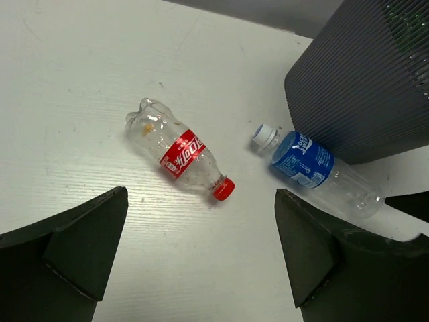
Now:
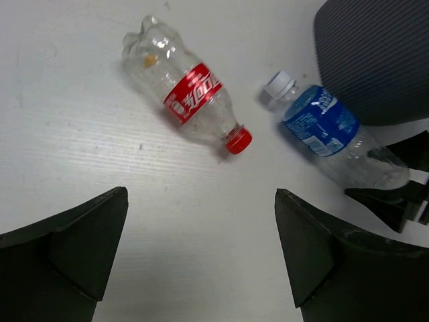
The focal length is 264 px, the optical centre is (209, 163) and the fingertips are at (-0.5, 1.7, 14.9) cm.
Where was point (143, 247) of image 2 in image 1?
[146, 287]
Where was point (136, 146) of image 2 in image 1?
[138, 199]
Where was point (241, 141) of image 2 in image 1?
[225, 189]
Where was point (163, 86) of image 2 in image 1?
[159, 150]
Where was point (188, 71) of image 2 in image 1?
[177, 137]
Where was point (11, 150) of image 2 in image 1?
[39, 210]
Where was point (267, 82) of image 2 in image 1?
[254, 134]
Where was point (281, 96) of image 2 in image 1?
[268, 144]
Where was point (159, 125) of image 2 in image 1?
[157, 180]
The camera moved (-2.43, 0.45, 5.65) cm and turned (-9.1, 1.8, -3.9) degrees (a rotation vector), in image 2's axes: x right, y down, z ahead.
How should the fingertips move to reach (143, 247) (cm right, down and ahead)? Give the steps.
In image 1: (146, 287)
Lens distortion: small, but there's too little parallax to triangulate reliably
Estimated depth ≈ 26.6 cm
Right of the camera = (x − centre x) × depth ÷ focal length = (143 − 209) × 26.6 ÷ 264 = -6.7 cm
Down from the camera = (y − centre y) × depth ÷ focal length = (247 − 163) × 26.6 ÷ 264 = 8.5 cm
Offset = (right, down, depth) − fingertips = (-6.7, 8.5, 26.6) − (-0.5, 1.7, 14.9) = (-6.2, 6.8, 11.7) cm
Between the fingers? no
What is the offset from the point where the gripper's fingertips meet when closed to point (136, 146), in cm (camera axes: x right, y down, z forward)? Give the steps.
In image 1: (138, 199)
Lens distortion: small
Without the rotation = (138, 199) rotated by (9.1, -1.8, 3.9) degrees = (129, 152)
Disparity in x = 129 − 136 = -7 px, too small to triangulate
Estimated depth ≈ 27.7 cm
Right of the camera = (x − centre x) × depth ÷ focal length = (136 − 209) × 27.7 ÷ 264 = -7.7 cm
Down from the camera = (y − centre y) × depth ÷ focal length = (146 − 163) × 27.7 ÷ 264 = -1.8 cm
Offset = (right, down, depth) − fingertips = (-7.7, -1.8, 27.7) − (-0.5, 1.7, 14.9) = (-7.2, -3.5, 12.8) cm
Between the fingers? no
